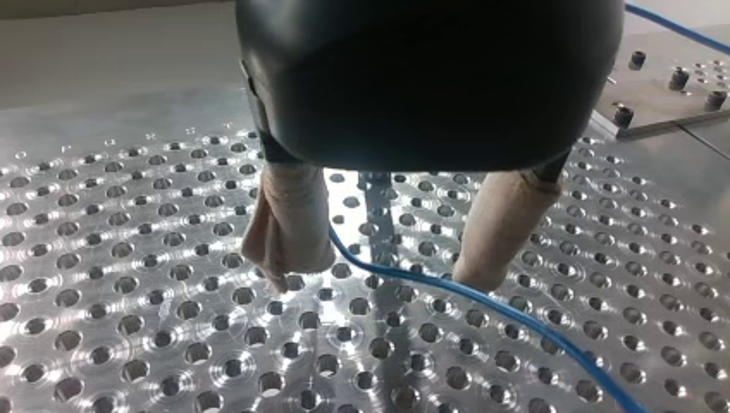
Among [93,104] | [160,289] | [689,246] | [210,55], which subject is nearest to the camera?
[160,289]

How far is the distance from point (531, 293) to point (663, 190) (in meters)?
0.115

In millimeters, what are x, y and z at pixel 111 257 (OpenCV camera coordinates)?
(-104, 14, 210)

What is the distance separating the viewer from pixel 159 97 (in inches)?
12.05

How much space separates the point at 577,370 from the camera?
0.607ft

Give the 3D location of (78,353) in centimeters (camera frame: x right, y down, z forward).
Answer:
(-9.8, 4.4, 17.7)

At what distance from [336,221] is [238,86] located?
0.447ft

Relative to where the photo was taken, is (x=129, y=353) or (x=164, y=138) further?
(x=164, y=138)

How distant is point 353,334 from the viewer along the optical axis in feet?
0.624

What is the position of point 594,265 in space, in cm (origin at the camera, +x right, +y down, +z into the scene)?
(9.6, 1.9, 22.6)

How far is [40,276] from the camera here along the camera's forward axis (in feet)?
0.657

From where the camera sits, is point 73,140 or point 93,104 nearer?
point 73,140

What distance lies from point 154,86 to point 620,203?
0.270 meters

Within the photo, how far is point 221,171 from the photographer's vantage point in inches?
10.15

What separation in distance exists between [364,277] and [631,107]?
0.735ft

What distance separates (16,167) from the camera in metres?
0.248

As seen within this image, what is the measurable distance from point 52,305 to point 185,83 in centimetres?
17.5

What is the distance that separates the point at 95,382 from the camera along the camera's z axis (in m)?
0.169

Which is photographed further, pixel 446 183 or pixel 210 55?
pixel 210 55

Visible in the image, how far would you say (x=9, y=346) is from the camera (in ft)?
0.579

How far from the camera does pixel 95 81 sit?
31.6 centimetres

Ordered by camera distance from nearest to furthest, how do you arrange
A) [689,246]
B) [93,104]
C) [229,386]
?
[229,386] → [689,246] → [93,104]

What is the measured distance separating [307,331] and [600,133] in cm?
22.0
